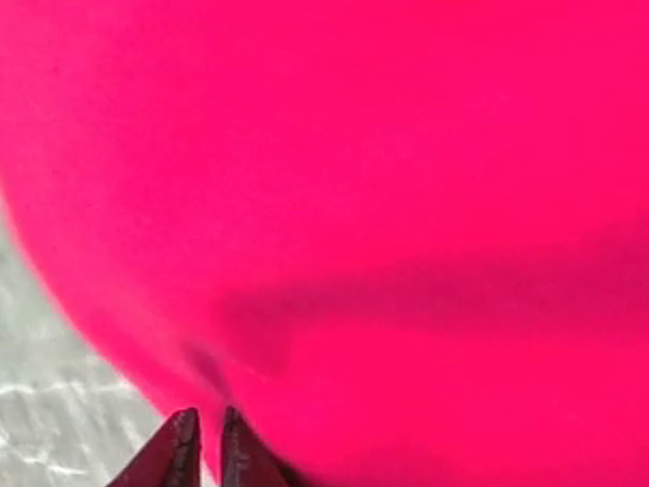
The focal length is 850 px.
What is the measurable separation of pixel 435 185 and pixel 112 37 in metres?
0.07

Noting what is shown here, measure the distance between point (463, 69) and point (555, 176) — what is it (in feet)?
0.06

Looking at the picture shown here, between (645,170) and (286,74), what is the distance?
0.06 metres

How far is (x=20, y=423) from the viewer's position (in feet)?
1.02

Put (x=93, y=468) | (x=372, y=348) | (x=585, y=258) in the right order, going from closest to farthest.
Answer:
1. (x=585, y=258)
2. (x=372, y=348)
3. (x=93, y=468)

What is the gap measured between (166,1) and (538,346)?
0.08 metres

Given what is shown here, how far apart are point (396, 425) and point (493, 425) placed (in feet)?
0.05

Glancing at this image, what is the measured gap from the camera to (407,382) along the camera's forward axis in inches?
4.97

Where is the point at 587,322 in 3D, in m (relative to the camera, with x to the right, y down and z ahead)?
(0.032, 0.010, 0.107)

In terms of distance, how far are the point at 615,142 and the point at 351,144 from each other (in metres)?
0.04

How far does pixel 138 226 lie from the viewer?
15.2 cm

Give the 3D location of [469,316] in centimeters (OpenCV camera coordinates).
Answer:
(2.0, 1.0, 11.8)

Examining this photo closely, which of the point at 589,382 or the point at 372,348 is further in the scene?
the point at 372,348

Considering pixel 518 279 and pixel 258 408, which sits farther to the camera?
pixel 258 408

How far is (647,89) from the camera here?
0.10 metres

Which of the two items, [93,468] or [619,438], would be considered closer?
[619,438]

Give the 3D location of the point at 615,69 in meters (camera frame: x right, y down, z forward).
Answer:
(0.032, -0.019, 0.099)

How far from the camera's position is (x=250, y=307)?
0.14 m

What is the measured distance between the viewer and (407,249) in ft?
0.40

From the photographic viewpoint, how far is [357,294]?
0.13 meters

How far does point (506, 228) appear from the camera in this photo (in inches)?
4.36

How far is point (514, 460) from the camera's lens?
116 millimetres

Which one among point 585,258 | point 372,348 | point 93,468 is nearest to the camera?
point 585,258
